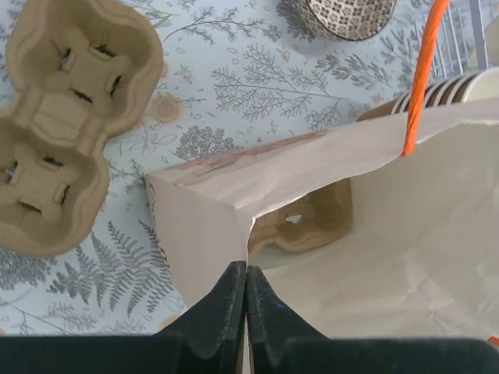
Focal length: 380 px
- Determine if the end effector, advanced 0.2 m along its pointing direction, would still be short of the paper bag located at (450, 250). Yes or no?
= No
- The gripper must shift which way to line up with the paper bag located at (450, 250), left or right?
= right
